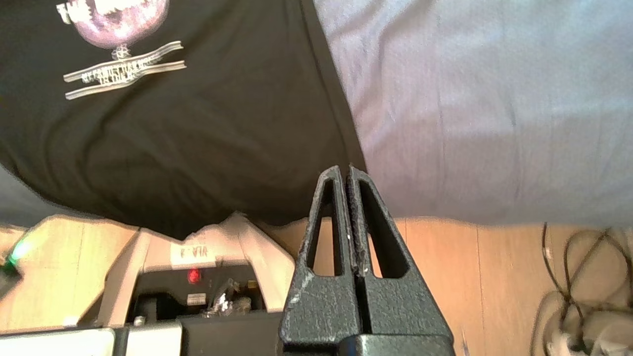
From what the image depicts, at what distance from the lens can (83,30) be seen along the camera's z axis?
1.383 feet

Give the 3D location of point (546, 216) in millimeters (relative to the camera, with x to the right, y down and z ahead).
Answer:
(290, 49, 397)

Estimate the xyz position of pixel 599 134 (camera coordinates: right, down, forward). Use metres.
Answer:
(0.326, -0.050, 0.363)

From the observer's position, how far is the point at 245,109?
38.9cm

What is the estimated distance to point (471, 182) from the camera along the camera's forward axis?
381 millimetres

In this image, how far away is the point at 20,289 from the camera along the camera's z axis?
103.3cm

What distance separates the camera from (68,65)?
415 millimetres

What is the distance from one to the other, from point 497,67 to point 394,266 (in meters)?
0.373

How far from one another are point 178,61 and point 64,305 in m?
1.070

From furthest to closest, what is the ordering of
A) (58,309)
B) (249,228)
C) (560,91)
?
(58,309) > (249,228) > (560,91)

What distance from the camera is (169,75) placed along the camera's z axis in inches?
15.82

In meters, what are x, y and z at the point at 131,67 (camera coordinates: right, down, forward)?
(-0.240, -0.143, 0.406)

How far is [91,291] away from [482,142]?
3.992ft

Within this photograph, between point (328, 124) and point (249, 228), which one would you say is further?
point (249, 228)

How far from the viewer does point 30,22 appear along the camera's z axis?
0.427m

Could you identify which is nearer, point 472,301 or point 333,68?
point 333,68

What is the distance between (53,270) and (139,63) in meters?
1.011

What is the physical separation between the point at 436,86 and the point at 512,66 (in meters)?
0.090

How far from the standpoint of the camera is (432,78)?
376 millimetres

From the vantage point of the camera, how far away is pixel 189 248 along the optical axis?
0.701 m

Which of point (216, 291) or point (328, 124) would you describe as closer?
point (328, 124)

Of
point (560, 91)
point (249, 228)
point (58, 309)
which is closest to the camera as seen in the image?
point (560, 91)

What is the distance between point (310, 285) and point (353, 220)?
27 millimetres
